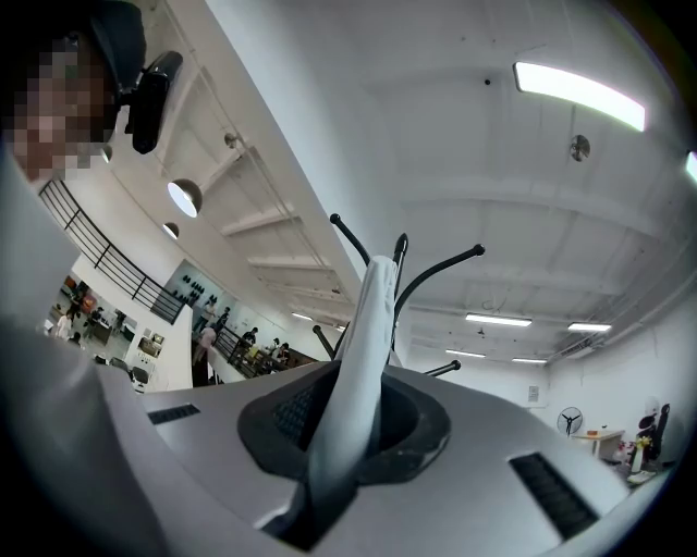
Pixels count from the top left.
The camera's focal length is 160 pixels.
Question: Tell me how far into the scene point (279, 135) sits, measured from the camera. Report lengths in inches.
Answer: Point (279, 135) sits about 22.5 inches away.

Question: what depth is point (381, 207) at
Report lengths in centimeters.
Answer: Roughly 189.5 centimeters.

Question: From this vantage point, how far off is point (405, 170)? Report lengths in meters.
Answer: The depth is 1.857 meters.

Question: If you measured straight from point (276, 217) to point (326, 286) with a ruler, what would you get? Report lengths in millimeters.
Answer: It's about 2530 millimeters.

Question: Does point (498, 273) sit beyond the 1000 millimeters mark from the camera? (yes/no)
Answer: yes

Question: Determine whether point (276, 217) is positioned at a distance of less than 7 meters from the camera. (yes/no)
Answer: yes

